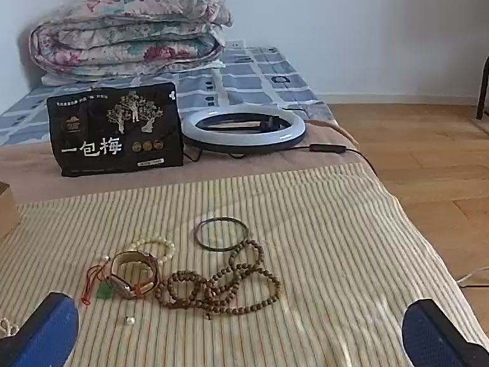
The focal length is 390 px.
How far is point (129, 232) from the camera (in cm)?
52.1
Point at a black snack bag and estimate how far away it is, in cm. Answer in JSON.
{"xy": [107, 129], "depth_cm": 65.7}
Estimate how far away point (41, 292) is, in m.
0.415
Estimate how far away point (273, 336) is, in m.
0.365
